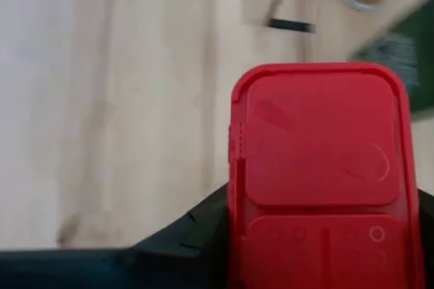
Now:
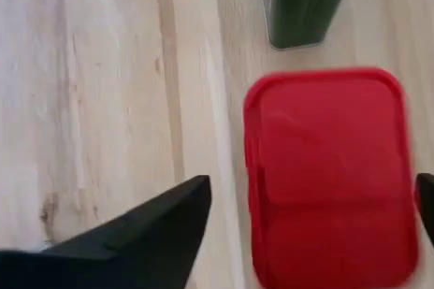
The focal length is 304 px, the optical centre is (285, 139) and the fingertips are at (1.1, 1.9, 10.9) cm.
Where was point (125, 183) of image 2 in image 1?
[152, 206]
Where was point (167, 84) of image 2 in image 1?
[204, 116]
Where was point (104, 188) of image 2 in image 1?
[129, 211]
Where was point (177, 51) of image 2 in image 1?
[216, 89]
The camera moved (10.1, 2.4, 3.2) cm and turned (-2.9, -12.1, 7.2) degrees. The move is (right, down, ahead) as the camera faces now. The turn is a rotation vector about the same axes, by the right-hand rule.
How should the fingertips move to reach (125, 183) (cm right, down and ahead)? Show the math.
In image 1: (152, 206)
Lens distortion: small
Without the rotation = (152, 206) rotated by (2.9, 12.1, -7.2) degrees = (231, 197)
Parallax in x = 231 - 125 = 106 px
Pixels from centre = 231 - 285 = -54 px
Depth = (focal length * move right - pixels from centre * move ahead) / parallax = (304 * 10.1 - (-54) * 3.2) / 106 = (3070.4 - (-172.8)) / 106 = 3243.2 / 106 = 30.6 cm
Right of the camera = (x - centre x) * depth / focal length = (125 - 285) * 30.6 / 304 = -16.1 cm
Down from the camera = (y - centre y) * depth / focal length = (183 - 139) * 30.6 / 304 = 4.4 cm
Offset = (right, down, depth) - fingertips = (-16.1, 4.4, 30.6) - (1.1, 1.9, 10.9) = (-17.2, 2.5, 19.7) cm
Would closing now pinch that exact spot? no
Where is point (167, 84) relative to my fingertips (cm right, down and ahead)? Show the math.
In image 1: (204, 116)
Lens distortion: small
Without the rotation = (204, 116) rotated by (2.9, 12.1, -7.2) degrees = (267, 108)
Parallax in x = 267 - 167 = 100 px
Pixels from centre = 267 - 285 = -18 px
Depth = (focal length * move right - pixels from centre * move ahead) / parallax = (304 * 10.1 - (-18) * 3.2) / 100 = (3070.4 - (-57.6)) / 100 = 3128 / 100 = 31.3 cm
Right of the camera = (x - centre x) * depth / focal length = (167 - 285) * 31.3 / 304 = -12.1 cm
Down from the camera = (y - centre y) * depth / focal length = (84 - 139) * 31.3 / 304 = -5.7 cm
Offset = (right, down, depth) - fingertips = (-12.1, -5.7, 31.3) - (1.1, 1.9, 10.9) = (-13.2, -7.6, 20.4) cm
Would closing now pinch that exact spot? no
